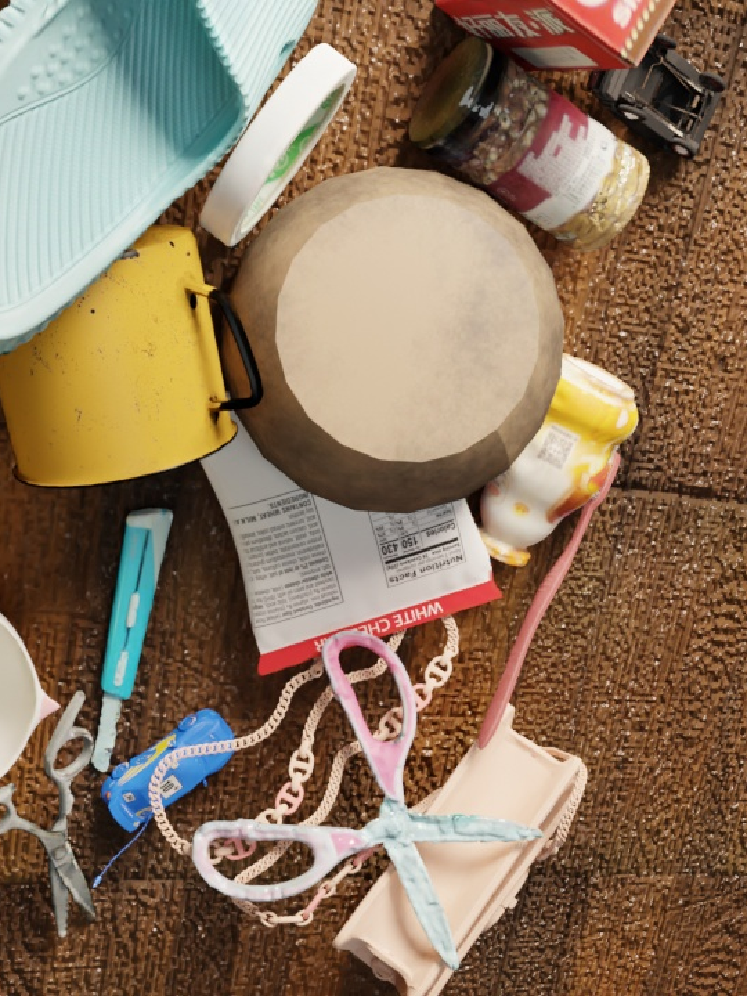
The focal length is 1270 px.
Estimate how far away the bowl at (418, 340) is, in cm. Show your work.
Edge pixels: (396, 167), (396, 512)
Physical size ≈ 15.7 cm
Apparent size = 512 - 167 = 345 px
Distance from the camera = focal length × physical size / apparent size = 1270 × 15.7 / 345 = 57.8 cm
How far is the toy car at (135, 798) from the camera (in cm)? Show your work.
Edge pixels: (93, 884), (231, 751)
Physical size ≈ 9.8 cm
Apparent size = √((231 - 93)² + (884 - 751)²) = 192 px
Distance from the camera = focal length × physical size / apparent size = 1270 × 9.8 / 192 = 64.8 cm
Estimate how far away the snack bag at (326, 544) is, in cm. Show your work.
Edge pixels: (242, 582), (469, 505)
Physical size ≈ 12.0 cm
Apparent size = √((469 - 242)² + (582 - 505)²) = 240 px
Distance from the camera = focal length × physical size / apparent size = 1270 × 12.0 / 240 = 63.5 cm
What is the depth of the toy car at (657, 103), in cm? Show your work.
Edge pixels: (594, 72), (697, 152)
Physical size ≈ 6.3 cm
Apparent size = √((697 - 594)² + (152 - 72)²) = 130 px
Distance from the camera = focal length × physical size / apparent size = 1270 × 6.3 / 130 = 61.5 cm
